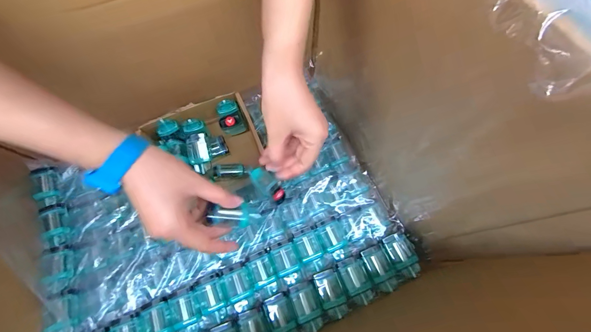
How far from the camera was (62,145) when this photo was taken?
0.713 feet

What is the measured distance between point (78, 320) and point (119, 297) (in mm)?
49

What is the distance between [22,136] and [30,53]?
5.66 inches

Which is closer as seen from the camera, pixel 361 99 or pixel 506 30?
pixel 506 30

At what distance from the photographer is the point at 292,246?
378mm

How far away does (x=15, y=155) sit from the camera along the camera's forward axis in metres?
0.384

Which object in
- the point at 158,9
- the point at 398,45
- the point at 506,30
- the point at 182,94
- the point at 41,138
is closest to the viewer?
the point at 506,30

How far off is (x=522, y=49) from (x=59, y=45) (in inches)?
17.28

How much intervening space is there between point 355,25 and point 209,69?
0.718 feet

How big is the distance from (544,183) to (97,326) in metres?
0.503

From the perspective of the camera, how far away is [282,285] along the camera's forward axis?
359 millimetres

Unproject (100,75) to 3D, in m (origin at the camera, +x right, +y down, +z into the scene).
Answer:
(-0.248, -0.115, 0.335)

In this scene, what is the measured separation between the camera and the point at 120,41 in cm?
34.2

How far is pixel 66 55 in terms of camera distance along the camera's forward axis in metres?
0.308

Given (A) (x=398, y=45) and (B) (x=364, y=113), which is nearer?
(A) (x=398, y=45)

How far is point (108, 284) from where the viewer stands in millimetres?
364

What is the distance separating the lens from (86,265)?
0.376 metres

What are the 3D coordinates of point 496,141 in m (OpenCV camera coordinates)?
(0.164, -0.020, 0.216)

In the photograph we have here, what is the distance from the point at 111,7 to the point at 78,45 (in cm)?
6.2

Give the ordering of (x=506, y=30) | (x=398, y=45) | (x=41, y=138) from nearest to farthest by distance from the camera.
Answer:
(x=506, y=30), (x=41, y=138), (x=398, y=45)

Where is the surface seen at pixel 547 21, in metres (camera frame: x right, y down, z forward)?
(0.147, -0.084, 0.153)

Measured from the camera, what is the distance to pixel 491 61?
7.41 inches

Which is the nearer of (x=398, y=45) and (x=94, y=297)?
(x=398, y=45)
